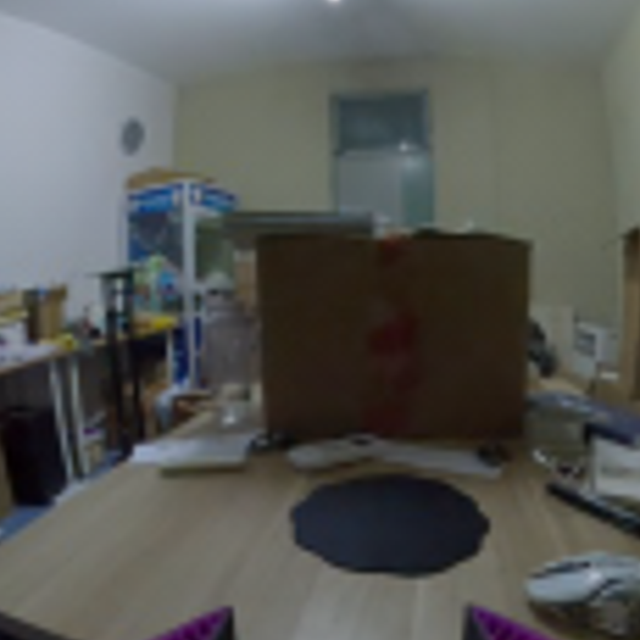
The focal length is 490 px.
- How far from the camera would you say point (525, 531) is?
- 0.41 meters
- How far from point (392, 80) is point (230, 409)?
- 3.97 meters
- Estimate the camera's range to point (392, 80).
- 3.97 meters
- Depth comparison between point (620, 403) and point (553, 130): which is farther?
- Point (553, 130)
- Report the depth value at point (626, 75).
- 2.76 meters
